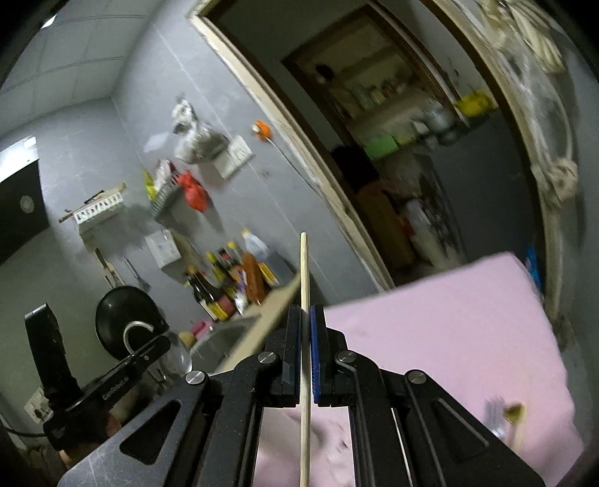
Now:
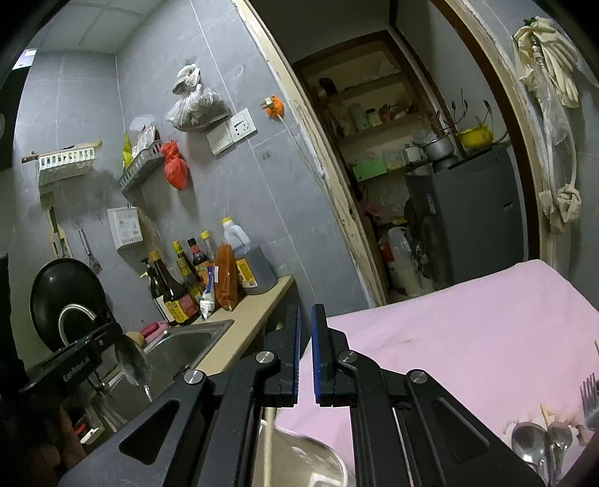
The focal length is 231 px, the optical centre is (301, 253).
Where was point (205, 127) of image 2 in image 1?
[210, 158]
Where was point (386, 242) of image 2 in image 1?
[405, 217]
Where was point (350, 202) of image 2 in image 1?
[345, 201]
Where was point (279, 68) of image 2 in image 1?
[259, 92]
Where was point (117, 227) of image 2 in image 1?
[157, 251]
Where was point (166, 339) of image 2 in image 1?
[211, 335]
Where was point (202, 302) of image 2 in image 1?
[237, 301]
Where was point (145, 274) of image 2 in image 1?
[187, 283]
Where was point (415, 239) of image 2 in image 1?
[435, 210]
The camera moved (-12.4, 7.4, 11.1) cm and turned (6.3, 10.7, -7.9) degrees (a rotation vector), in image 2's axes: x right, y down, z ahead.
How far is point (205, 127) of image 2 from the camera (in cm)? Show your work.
Match in image 1: (210, 158)
Lens distortion: too large to triangulate
Depth by eye ≈ 61.8 cm
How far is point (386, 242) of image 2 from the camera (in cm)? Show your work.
Match in image 1: (405, 217)
Lens distortion: too large to triangulate
Depth by eye ≈ 150.0 cm
